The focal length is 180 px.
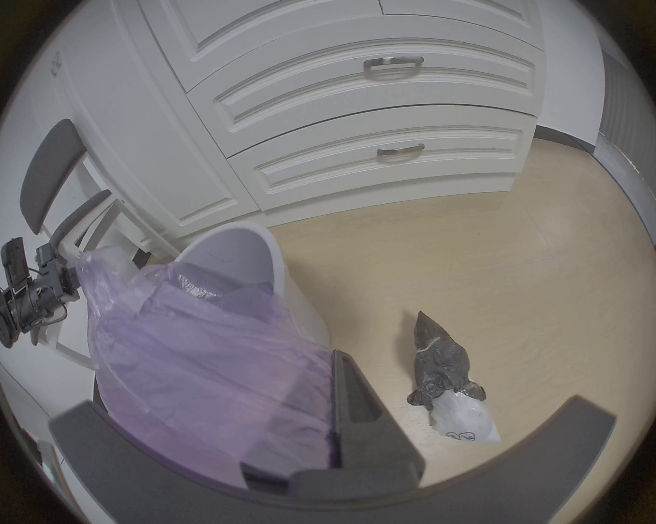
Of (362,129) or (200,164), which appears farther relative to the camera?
(200,164)

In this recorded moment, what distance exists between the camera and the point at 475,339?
252 millimetres

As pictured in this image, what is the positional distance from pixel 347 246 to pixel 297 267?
0.458 ft

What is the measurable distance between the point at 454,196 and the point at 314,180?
0.410 metres

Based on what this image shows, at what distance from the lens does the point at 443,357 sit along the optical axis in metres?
0.186

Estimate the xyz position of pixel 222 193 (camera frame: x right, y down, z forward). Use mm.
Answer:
(-302, -199, 443)

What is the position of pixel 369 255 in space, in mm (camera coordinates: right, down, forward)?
(99, -17, 416)

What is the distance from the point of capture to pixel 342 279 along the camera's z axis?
0.402 m

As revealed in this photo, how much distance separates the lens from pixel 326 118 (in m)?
0.294

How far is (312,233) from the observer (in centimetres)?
51.0

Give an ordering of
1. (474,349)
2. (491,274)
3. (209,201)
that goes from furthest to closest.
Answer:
(209,201) → (491,274) → (474,349)

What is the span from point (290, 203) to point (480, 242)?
518mm

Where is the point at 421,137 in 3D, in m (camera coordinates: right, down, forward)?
(0.205, -0.274, 0.312)

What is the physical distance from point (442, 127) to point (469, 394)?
490 millimetres

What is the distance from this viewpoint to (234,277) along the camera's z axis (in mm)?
276

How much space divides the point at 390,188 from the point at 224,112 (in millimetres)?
439

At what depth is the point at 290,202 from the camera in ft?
1.572

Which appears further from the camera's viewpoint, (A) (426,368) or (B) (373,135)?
(B) (373,135)

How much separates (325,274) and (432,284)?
23.9cm

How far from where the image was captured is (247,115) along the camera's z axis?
0.278 metres

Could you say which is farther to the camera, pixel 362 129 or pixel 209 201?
pixel 209 201

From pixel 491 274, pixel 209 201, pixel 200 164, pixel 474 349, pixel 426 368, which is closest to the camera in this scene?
pixel 426 368

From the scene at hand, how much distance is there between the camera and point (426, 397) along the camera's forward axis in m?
0.204
